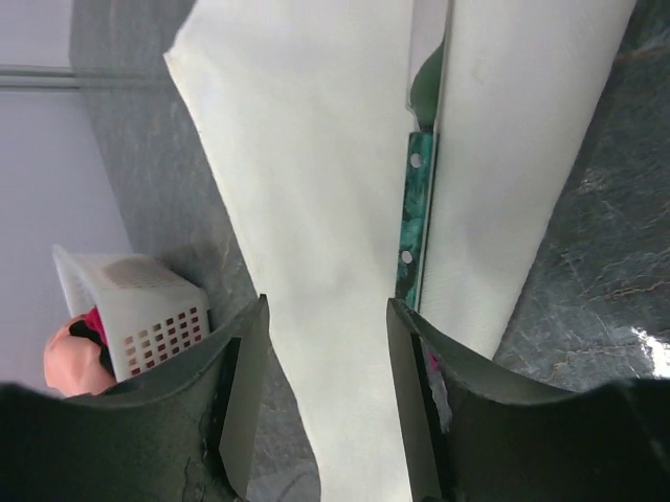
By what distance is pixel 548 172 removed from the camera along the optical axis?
5.69 inches

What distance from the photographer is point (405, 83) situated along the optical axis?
0.183 m

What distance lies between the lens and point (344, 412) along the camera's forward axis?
0.286 metres

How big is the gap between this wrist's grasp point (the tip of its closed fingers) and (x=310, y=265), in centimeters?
12.6

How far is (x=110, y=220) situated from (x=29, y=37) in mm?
290

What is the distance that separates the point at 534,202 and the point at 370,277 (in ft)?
0.336

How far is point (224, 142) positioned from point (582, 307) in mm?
270

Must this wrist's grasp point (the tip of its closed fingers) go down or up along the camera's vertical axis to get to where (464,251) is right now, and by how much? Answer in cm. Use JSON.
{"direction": "up", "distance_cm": 2.1}

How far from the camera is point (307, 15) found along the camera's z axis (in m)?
0.220

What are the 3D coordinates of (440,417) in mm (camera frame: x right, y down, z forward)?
(21, 32, 78)

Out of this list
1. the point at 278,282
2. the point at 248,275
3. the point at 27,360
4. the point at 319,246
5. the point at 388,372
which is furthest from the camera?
the point at 27,360

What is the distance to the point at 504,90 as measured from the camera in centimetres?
15.0

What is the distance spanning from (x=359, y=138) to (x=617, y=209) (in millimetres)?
121

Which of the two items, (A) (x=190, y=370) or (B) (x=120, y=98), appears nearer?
(A) (x=190, y=370)

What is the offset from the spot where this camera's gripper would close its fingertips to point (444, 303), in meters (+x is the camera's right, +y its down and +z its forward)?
(0.055, 0.004, 0.046)

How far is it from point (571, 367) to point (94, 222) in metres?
0.723

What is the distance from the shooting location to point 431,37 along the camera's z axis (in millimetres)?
168

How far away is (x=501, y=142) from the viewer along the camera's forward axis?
6.11 inches

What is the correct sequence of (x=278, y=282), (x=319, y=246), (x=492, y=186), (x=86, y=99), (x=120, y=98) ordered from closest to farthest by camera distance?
1. (x=492, y=186)
2. (x=319, y=246)
3. (x=278, y=282)
4. (x=120, y=98)
5. (x=86, y=99)

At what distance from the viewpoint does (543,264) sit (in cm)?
15.8

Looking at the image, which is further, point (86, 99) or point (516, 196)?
point (86, 99)

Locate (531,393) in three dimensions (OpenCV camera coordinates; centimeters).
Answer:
(3.3, 2.4, 6.7)

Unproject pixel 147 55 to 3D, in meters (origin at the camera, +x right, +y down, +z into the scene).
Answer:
(-0.187, -0.197, 0.407)

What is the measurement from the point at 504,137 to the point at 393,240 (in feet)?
0.249

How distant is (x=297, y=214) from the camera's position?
0.888 feet

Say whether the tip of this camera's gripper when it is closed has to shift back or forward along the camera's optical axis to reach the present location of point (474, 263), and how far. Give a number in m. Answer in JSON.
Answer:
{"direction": "forward", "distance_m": 0.027}

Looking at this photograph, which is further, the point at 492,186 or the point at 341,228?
the point at 341,228
